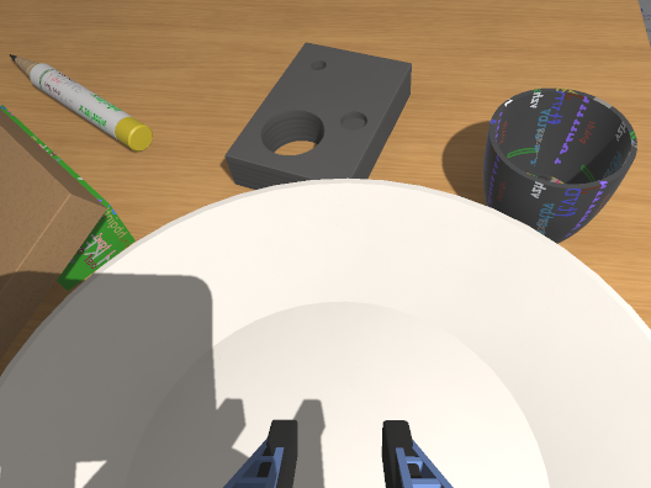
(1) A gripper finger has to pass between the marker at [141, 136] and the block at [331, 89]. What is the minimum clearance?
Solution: 0.07 m
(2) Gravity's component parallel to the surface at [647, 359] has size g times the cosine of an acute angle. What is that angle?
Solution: 54 deg
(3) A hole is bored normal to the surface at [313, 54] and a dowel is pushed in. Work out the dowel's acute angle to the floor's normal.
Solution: 1 deg
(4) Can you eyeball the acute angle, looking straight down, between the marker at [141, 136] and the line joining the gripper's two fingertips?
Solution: 38 deg
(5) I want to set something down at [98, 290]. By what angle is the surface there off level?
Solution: 36 deg
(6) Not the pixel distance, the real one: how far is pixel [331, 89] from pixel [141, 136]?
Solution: 0.12 m
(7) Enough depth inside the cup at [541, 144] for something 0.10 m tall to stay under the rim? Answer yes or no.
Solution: no
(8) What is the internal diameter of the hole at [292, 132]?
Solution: 0.04 m
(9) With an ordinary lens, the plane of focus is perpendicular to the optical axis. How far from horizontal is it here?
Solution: 36 deg
